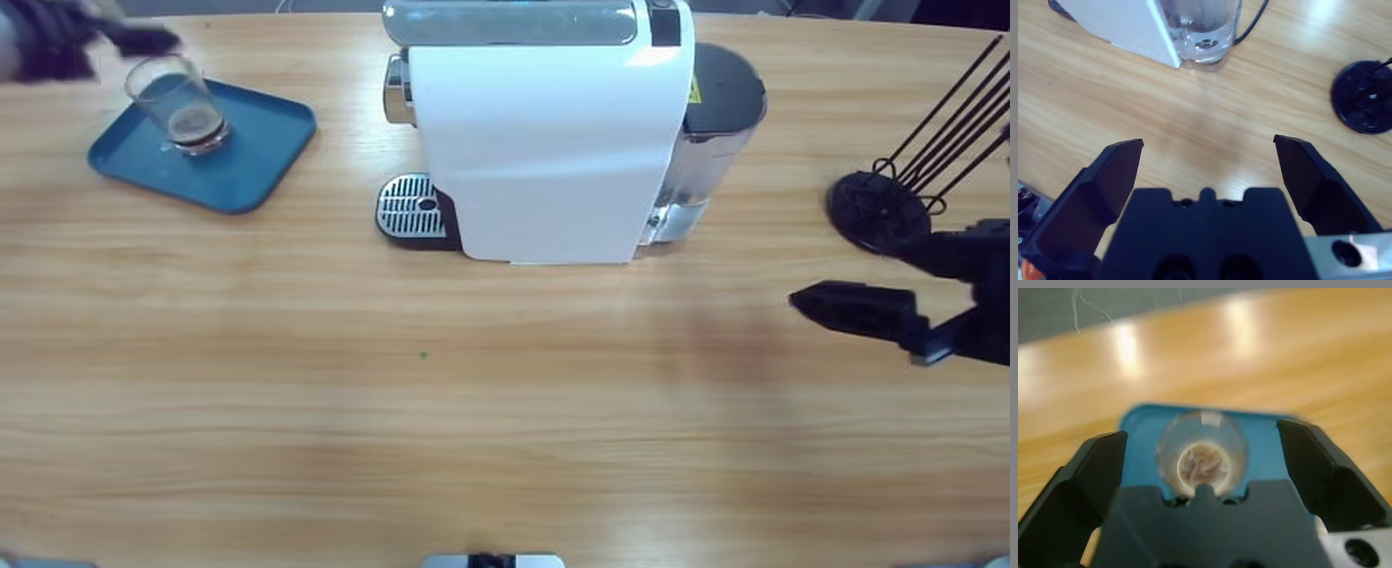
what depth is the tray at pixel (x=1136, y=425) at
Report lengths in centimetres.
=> 24.8 cm
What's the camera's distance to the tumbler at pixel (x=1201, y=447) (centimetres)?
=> 23.6 cm
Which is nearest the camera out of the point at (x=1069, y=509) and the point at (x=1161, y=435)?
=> the point at (x=1069, y=509)
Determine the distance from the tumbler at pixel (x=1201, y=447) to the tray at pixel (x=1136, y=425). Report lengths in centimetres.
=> 8.9 cm
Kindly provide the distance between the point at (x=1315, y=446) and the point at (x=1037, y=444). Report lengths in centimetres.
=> 31.0 cm
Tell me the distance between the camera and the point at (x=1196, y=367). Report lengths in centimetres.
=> 27.5 cm
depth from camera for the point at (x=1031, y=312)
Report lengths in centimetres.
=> 132.9 cm
